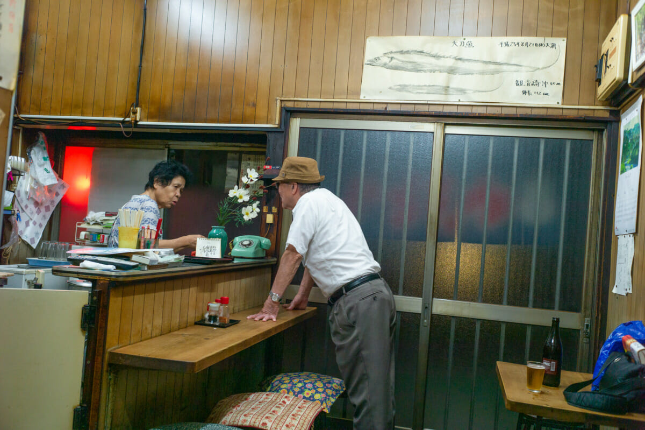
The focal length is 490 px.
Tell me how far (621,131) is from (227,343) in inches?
107

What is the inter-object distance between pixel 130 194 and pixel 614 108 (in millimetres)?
3655

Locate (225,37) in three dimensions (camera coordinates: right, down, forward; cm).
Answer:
(-73, -133, 369)

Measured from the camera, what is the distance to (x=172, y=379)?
2.37 metres

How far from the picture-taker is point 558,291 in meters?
3.24

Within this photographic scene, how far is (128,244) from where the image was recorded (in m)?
2.26

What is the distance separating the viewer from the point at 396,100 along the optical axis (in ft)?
11.3

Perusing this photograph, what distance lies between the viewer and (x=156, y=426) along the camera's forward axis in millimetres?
2246

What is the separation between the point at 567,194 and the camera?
327 cm

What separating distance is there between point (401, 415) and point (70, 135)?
11.3 ft

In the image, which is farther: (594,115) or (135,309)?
(594,115)

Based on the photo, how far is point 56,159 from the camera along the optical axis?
4.18 meters

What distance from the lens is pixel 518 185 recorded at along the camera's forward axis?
10.9 feet

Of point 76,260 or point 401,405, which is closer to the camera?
point 76,260

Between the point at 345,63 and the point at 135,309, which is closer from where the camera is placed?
the point at 135,309

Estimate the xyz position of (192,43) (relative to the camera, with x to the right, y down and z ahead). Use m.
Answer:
(-0.99, -1.29, 3.72)

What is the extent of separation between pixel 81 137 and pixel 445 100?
299cm

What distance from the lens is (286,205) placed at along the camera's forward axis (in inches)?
118

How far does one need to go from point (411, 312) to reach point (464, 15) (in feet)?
6.83

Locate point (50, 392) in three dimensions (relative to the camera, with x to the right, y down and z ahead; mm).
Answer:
(-1022, 666, 1847)

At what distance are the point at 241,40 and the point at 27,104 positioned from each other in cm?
182
